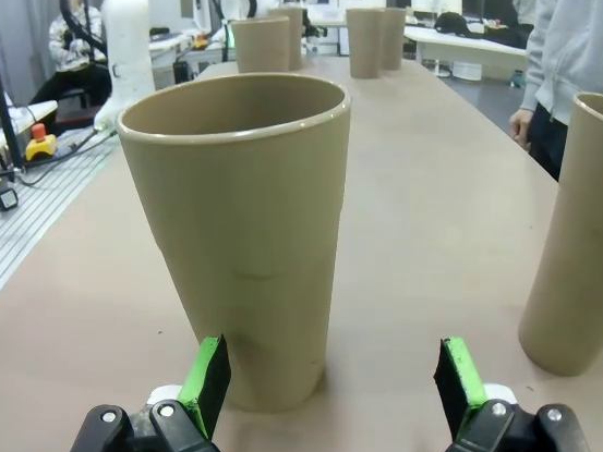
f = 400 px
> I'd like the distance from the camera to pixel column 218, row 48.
2.295 m
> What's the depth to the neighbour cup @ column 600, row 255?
0.157 m
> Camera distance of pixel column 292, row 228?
0.132 m
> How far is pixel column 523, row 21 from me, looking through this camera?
4.053 m
